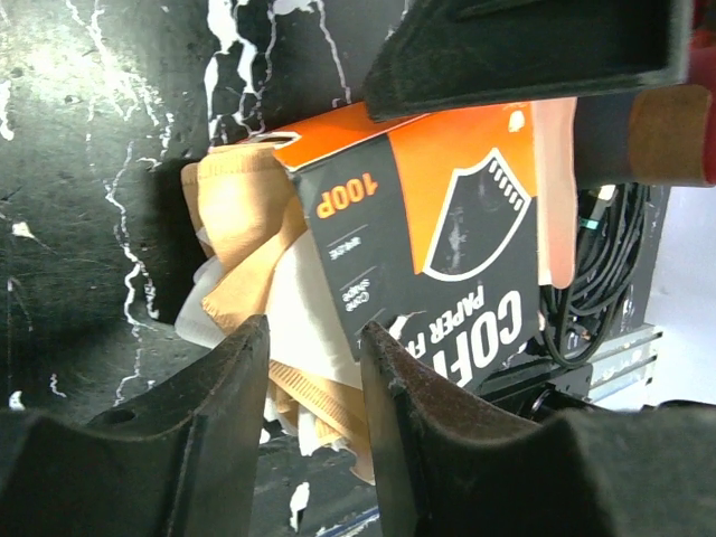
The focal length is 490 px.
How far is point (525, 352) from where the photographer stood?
379mm

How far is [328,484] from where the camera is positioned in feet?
0.848

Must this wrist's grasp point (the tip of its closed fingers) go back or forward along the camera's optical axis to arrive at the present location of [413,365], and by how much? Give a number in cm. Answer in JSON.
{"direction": "back", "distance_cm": 4.2}

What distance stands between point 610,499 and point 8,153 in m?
0.164

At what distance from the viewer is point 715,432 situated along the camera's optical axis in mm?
35

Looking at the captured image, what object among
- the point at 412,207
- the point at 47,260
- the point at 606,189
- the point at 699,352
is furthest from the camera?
the point at 699,352

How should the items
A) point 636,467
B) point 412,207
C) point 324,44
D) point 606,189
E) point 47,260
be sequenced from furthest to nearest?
point 606,189, point 324,44, point 412,207, point 47,260, point 636,467

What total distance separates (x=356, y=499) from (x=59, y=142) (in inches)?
9.30

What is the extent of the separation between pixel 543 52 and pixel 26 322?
167 mm

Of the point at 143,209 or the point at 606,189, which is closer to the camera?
the point at 143,209

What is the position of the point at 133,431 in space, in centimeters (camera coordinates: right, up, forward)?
(-3.1, -2.3, 6.4)

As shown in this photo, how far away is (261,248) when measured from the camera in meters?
0.149

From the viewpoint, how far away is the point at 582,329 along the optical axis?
0.416m

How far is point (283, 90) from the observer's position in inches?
7.65

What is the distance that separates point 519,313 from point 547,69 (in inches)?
6.02

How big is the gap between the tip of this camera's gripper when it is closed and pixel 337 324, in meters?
0.017

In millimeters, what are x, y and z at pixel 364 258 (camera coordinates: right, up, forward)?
(2, 3, 164)

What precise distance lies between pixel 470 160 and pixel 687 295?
50.3 centimetres

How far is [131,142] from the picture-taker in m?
0.157

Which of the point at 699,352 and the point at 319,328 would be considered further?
the point at 699,352

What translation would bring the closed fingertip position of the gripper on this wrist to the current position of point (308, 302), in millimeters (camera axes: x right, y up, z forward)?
(-2, 8, 9)

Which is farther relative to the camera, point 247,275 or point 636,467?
point 247,275

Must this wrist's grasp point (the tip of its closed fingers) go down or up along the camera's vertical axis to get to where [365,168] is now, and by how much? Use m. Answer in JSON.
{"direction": "up", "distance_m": 0.052}

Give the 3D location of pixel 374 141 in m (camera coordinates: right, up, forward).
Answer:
(0.005, 0.042, 0.160)

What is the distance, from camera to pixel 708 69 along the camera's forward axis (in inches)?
8.70

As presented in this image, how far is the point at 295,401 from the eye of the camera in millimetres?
172

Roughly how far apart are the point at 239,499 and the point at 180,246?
10.8 centimetres
